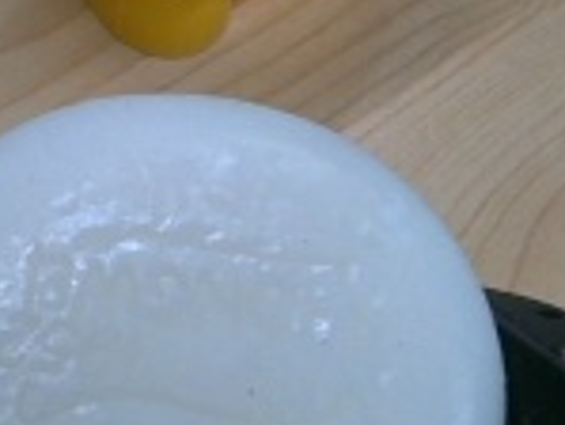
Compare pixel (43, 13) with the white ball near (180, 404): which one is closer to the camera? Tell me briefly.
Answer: The white ball near (180, 404).
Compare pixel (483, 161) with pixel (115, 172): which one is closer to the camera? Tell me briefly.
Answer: Pixel (115, 172).
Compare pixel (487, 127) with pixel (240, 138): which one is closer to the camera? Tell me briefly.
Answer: Pixel (240, 138).
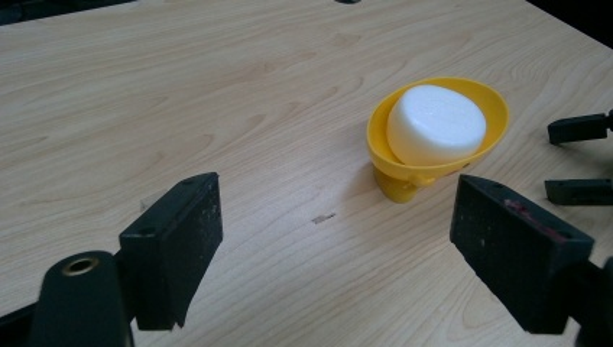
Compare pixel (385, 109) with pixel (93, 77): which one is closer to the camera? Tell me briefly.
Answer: Pixel (385, 109).
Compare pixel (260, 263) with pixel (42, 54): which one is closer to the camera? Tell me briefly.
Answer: Pixel (260, 263).
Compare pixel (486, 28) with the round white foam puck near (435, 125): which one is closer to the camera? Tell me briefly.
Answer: The round white foam puck near (435, 125).
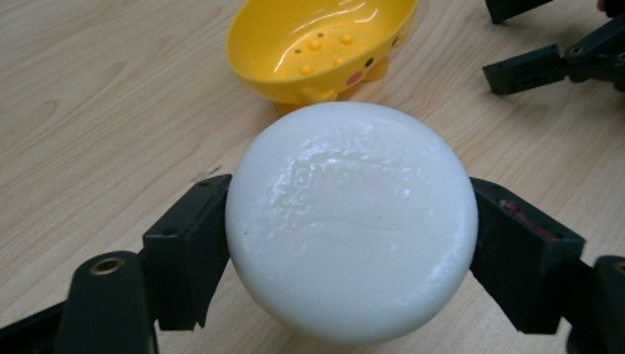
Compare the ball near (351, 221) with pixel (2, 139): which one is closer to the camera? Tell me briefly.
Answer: The ball near (351, 221).
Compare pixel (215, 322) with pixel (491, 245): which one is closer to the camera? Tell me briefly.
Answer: Pixel (491, 245).
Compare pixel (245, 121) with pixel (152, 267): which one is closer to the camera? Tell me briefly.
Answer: Pixel (152, 267).
